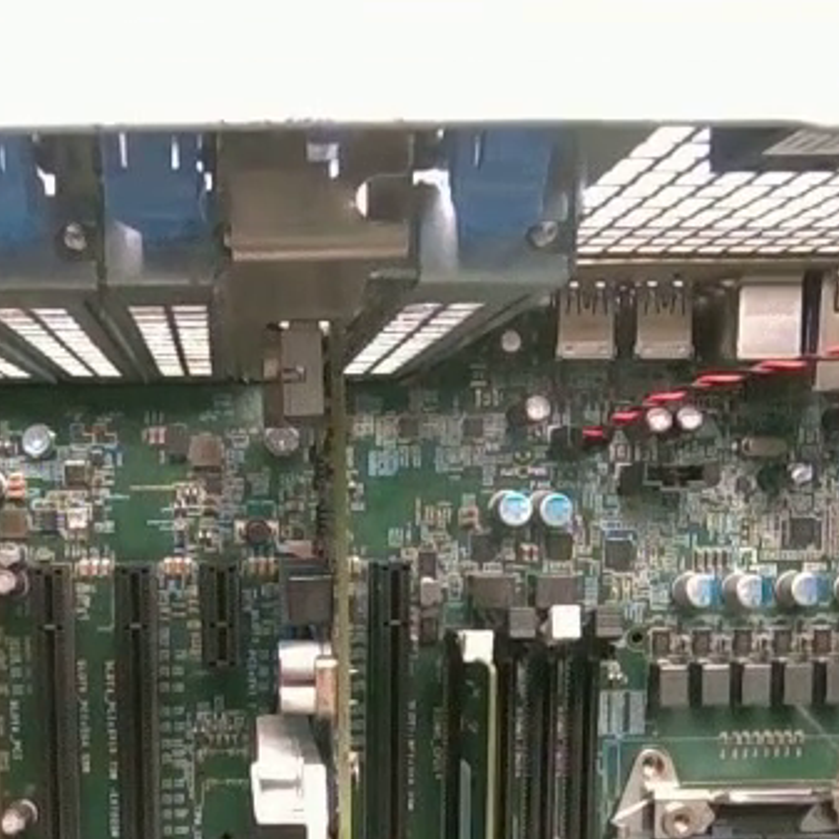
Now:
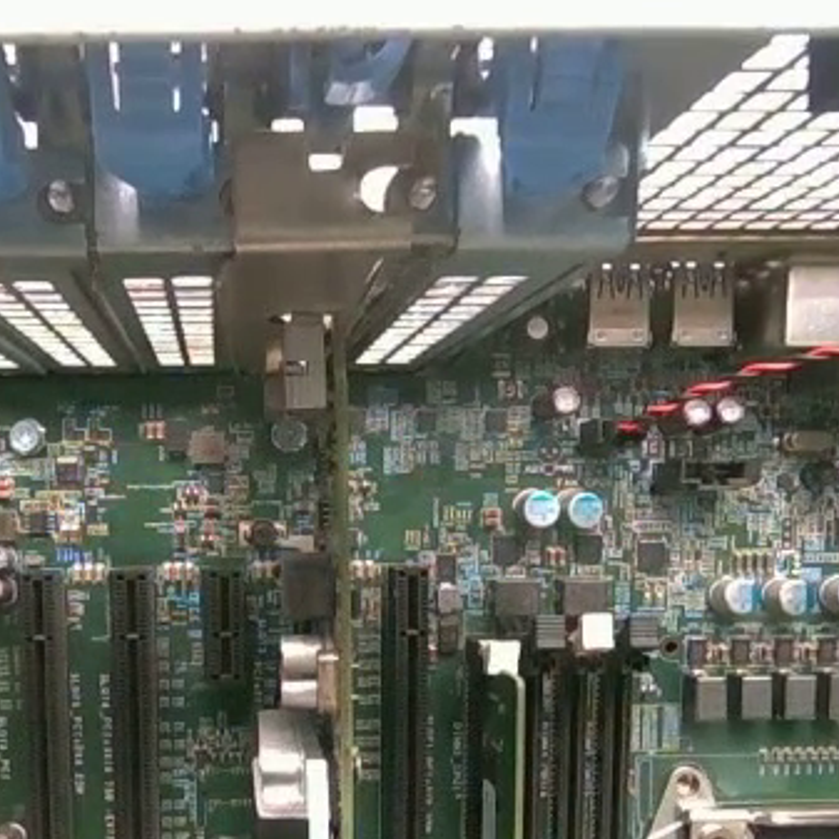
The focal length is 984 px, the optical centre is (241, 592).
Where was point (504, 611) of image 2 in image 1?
[481, 603]
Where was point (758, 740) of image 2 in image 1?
[718, 725]
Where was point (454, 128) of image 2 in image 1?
[416, 177]
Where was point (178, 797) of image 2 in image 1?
[177, 777]
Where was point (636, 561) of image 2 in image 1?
[604, 557]
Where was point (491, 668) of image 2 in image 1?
[467, 656]
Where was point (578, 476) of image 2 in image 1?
[551, 478]
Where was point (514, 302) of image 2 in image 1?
[483, 320]
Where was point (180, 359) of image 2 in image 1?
[180, 370]
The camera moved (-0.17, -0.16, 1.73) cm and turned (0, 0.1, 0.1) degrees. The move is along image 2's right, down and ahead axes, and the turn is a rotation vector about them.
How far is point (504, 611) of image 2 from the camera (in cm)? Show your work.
Match in image 1: (481, 603)
Lens distortion: small
Without the rotation = (481, 603) rotated by (0, -0.1, -0.1) degrees = (479, 603)
Parallax in x = 479 - 504 = -25 px
Pixels from centre = 479 - 241 = 238 px
Depth = (focal length * move right - pixels from centre * move ahead) / parallax = (984 * (-0.17) - 238 * 1.73) / (-25) = (-167.28 - 411.74) / (-25) = -579.02 / (-25) = 23.2 cm
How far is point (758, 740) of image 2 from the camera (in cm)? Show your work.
Match in image 1: (718, 725)
Lens distortion: small
Without the rotation = (718, 725) rotated by (0, -0.1, -0.1) degrees = (716, 724)
Parallax in x = 716 - 758 = -42 px
Pixels from centre = 716 - 241 = 475 px
Depth = (focal length * move right - pixels from centre * move ahead) / parallax = (984 * (-0.17) - 475 * 1.73) / (-42) = (-167.28 - 821.75) / (-42) = -989.03 / (-42) = 23.5 cm
